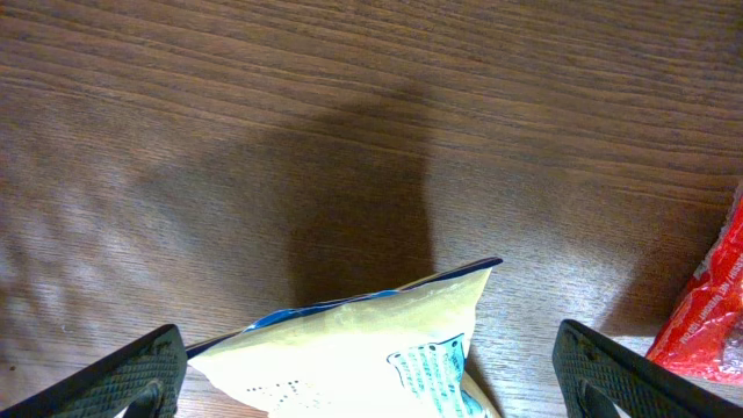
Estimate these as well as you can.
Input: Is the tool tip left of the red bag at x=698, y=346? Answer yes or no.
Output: yes
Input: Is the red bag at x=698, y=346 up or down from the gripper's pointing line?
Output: down
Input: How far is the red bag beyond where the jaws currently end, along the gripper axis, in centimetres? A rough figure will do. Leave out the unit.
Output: 6
